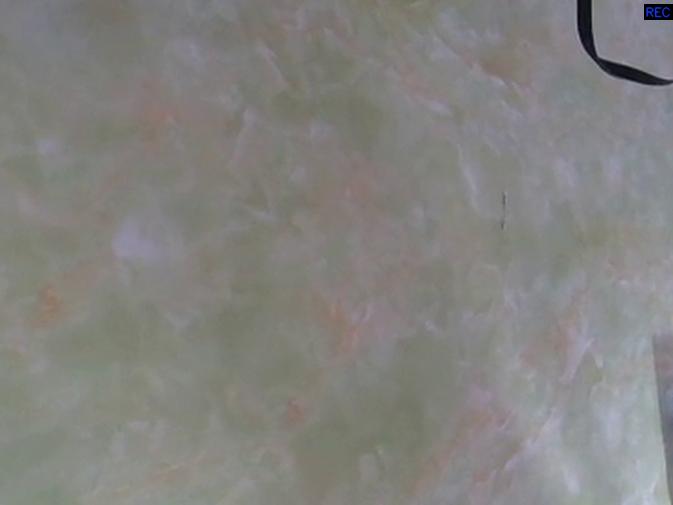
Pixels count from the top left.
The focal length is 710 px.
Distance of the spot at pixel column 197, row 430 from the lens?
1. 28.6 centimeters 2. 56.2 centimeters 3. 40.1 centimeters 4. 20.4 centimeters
1
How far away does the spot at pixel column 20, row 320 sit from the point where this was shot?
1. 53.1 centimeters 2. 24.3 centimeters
2
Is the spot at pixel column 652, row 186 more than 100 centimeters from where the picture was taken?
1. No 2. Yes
1
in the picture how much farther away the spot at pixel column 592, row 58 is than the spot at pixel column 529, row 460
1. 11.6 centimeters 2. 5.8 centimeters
1
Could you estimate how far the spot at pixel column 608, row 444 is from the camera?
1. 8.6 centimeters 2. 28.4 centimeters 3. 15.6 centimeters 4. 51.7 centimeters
4
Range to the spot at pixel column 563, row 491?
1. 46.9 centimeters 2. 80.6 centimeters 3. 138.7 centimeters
1
